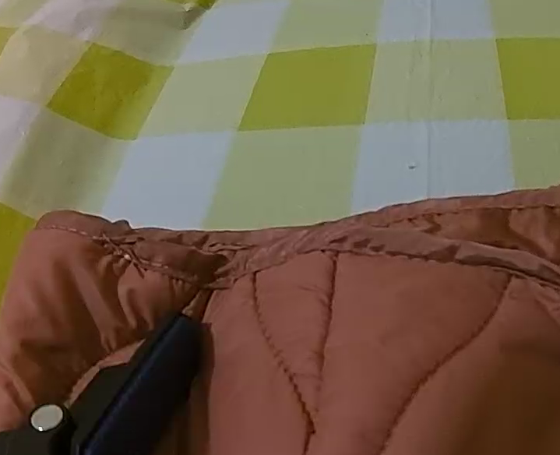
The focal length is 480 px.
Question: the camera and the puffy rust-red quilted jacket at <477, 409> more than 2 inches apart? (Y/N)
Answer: Y

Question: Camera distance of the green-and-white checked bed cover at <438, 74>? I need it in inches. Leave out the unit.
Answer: 7.5

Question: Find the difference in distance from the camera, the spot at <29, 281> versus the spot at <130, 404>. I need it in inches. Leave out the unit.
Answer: 1.4

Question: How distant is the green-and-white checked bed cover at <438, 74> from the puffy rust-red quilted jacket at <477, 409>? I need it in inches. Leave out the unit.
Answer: 5.9

